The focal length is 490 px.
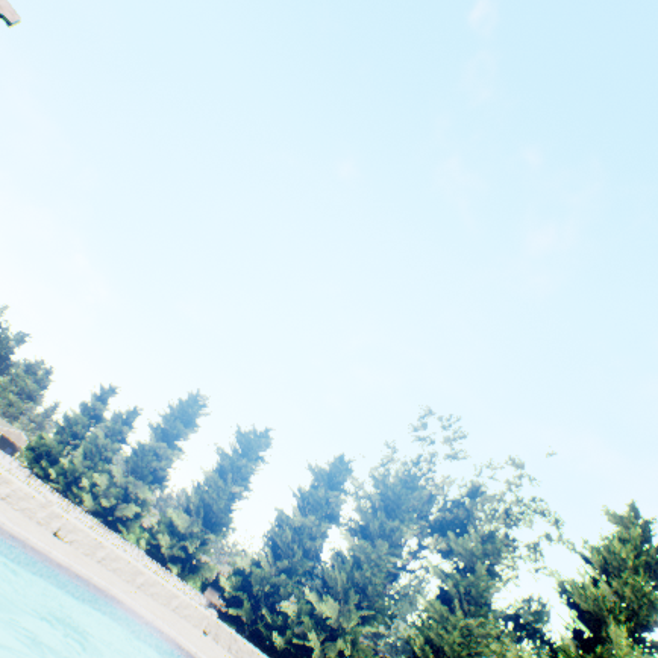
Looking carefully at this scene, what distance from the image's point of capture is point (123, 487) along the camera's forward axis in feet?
120

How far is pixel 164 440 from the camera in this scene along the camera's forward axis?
38960 mm

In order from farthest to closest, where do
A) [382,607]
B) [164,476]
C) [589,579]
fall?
[164,476] > [382,607] > [589,579]

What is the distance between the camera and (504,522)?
39.2 metres

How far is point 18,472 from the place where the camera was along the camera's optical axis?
19.9m

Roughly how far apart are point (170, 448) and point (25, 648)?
85.7 feet

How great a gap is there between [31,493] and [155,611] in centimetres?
636

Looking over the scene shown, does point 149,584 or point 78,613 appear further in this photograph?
point 149,584

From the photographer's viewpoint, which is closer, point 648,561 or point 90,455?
point 648,561

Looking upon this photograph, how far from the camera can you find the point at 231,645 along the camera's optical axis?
22.3 metres

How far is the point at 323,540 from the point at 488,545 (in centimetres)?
1072

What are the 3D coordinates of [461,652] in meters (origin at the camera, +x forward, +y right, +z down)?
(20.66, 5.39, 13.47)

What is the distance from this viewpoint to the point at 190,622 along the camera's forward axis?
23.0 meters

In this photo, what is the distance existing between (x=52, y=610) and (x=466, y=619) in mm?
15992

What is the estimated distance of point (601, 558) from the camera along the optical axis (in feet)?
69.0

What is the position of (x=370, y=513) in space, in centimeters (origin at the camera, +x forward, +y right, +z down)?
(2619, 207, 986)

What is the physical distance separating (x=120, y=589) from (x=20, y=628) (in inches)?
154

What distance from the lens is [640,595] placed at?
19252mm

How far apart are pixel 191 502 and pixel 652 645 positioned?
23.9 metres

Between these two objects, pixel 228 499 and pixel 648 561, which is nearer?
pixel 648 561

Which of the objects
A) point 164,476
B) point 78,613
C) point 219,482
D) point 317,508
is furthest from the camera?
point 164,476

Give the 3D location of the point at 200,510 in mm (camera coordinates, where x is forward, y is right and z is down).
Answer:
(30444, -8339, 11582)

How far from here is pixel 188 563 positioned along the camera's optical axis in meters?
28.3
